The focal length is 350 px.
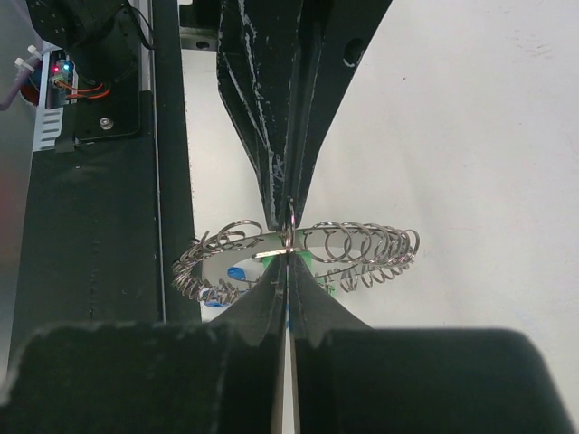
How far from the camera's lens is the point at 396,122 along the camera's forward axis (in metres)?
0.415

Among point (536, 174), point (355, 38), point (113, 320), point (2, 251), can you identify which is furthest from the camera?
point (536, 174)

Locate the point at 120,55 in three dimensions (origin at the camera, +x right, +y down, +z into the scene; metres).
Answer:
(-0.188, -0.184, 0.386)

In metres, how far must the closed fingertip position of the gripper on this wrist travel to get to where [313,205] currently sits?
0.227

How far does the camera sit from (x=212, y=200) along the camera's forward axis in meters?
0.373

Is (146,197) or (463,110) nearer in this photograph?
(146,197)

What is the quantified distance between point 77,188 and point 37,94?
0.151 metres

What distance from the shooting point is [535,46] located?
0.466 m

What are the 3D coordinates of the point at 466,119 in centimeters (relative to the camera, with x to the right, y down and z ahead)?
(21.1, -12.2, 42.0)

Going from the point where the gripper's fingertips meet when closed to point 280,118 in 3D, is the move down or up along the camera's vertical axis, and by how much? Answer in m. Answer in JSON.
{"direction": "up", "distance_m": 0.056}

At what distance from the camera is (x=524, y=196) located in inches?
15.20

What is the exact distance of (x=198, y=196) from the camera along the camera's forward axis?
1.229 feet

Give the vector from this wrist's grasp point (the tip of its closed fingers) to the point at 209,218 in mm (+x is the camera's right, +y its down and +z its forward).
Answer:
(-83, -21, 216)

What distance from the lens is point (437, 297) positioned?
34.2cm

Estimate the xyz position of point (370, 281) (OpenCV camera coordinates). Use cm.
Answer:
(7.7, 5.8, 34.1)

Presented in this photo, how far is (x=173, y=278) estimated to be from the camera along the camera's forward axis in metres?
0.340

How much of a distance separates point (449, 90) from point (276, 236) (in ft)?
1.246

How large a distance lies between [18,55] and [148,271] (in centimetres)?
33.7

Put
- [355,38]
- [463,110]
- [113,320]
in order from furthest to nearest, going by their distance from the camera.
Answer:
1. [463,110]
2. [113,320]
3. [355,38]

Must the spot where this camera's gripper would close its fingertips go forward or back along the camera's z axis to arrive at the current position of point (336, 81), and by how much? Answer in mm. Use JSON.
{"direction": "back", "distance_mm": 24}

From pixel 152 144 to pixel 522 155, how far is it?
42.2 cm

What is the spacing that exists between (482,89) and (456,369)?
19.63 inches

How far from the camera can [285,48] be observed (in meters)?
0.115

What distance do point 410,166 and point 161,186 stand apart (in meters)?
0.274

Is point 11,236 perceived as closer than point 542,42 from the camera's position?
Yes

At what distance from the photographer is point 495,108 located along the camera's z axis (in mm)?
427
